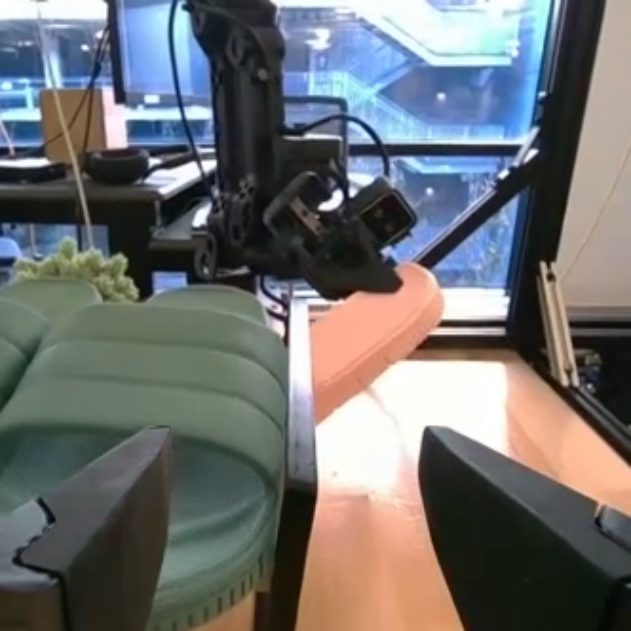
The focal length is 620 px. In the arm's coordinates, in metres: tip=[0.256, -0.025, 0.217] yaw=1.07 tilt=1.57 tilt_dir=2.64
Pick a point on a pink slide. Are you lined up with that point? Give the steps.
Pink slide: pixel (373, 329)
Spot straight below the gripper: below the picture
Offset right in the picture ≈ 0.084 m
Offset up in the picture ≈ 0.333 m
Picture right, in the arm's axes = (cos(yaw), sin(yaw)) = (cos(1.07), sin(1.07)) = (0.480, 0.877)
Picture up, in the arm's axes = (-sin(yaw), cos(yaw)) = (-0.877, 0.480)
Move = offset right * picture right + offset up * picture up = 0.084 * (0.480, 0.877) + 0.333 * (-0.877, 0.480) = (-0.252, 0.234) m
Target = tip + move = (0.256, -0.025) + (-0.252, 0.234) = (0.004, 0.209) m
Distance to move = sqrt((-0.252)^2 + 0.234^2) = 0.344 m
Lined up (within 0.02 m)? 0.344 >= 0.02, so no
